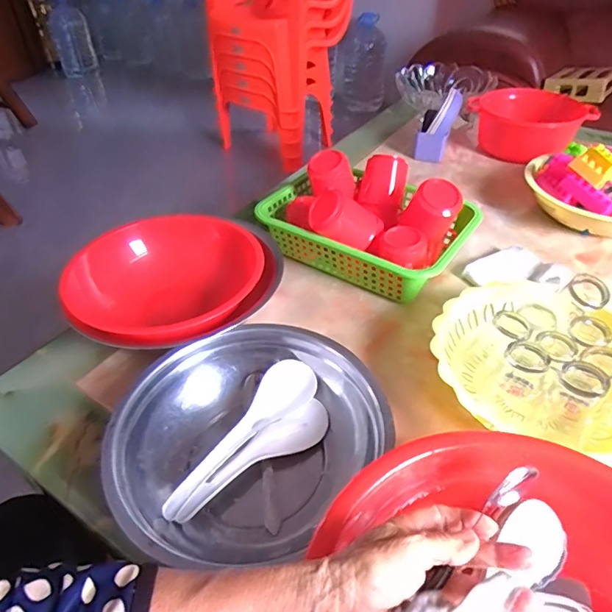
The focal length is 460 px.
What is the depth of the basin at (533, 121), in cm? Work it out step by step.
Edges: (477, 143), (599, 110)
True span ≈ 28.5 cm
Span in pixels = √((599 - 477)² + (143 - 110)²) = 126 px
Depth = focal length × true span / span in pixels = 460 × 28.5 / 126 = 104.0 cm
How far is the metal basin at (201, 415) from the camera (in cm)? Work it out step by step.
Edges: (102, 440), (395, 440)
True span ≈ 29.7 cm
Span in pixels = 395 - 102 = 293 px
Depth = focal length × true span / span in pixels = 460 × 29.7 / 293 = 46.6 cm
